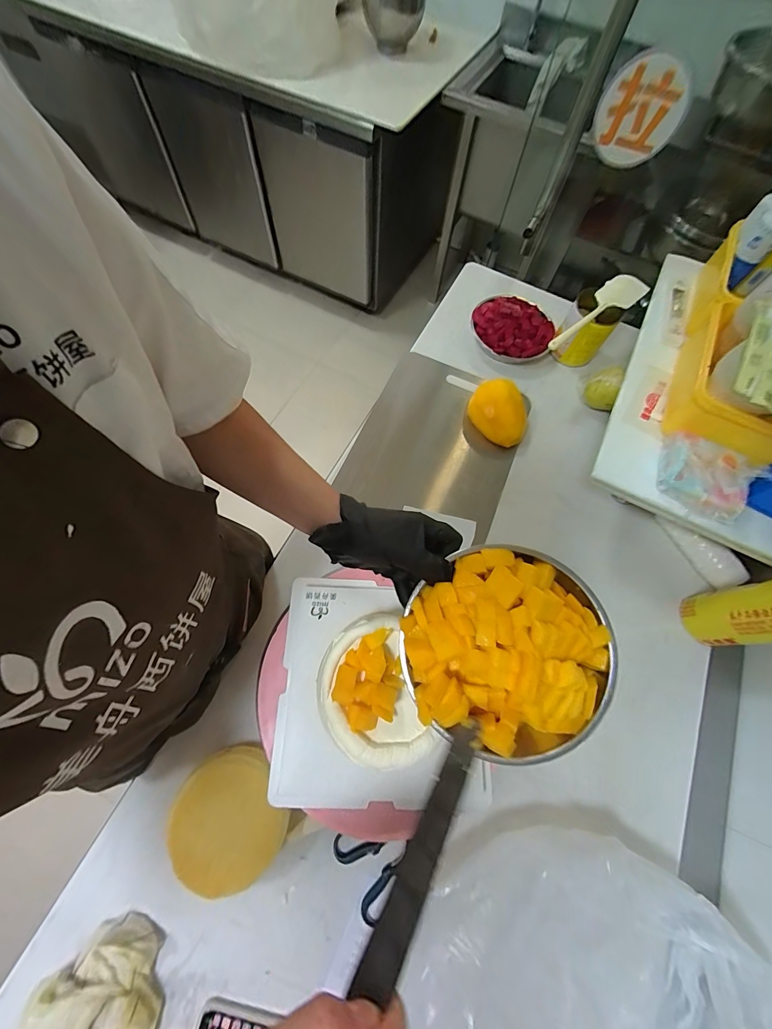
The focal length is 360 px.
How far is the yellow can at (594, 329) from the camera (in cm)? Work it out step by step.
Opposite edges: (596, 298), (554, 357)
Real size ≈ 15.5 cm
Size in pixels = √((596 − 554)² + (357 − 298)²) = 72 px
Distance = focal length × real size / size in pixels = 360 × 15.5 / 72 = 77.5 cm
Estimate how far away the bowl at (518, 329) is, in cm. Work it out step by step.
Opposite edges: (472, 329), (555, 329)
Real size ≈ 18.4 cm
Size in pixels = 555 − 472 = 83 px
Distance = focal length × real size / size in pixels = 360 × 18.4 / 83 = 79.8 cm
